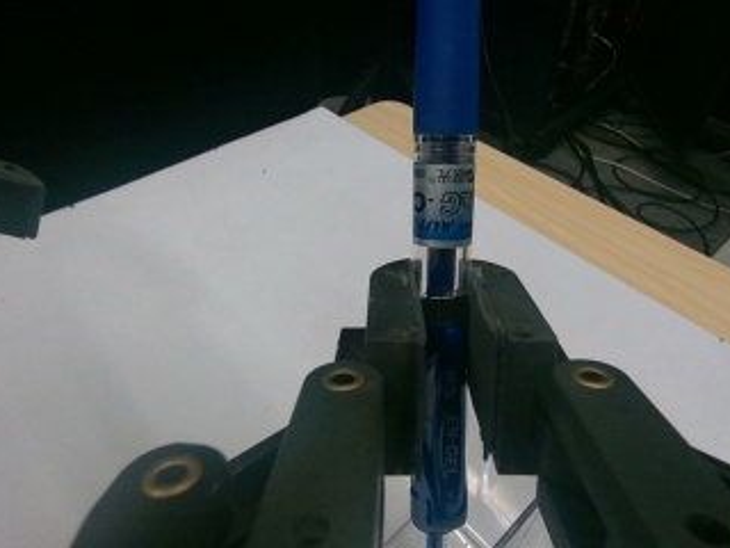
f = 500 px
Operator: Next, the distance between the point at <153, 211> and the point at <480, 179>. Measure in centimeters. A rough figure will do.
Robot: about 28 centimeters
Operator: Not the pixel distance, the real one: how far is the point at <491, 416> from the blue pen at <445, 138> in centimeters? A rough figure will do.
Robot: about 5 centimeters
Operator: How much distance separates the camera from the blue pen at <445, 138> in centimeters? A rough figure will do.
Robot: about 9 centimeters
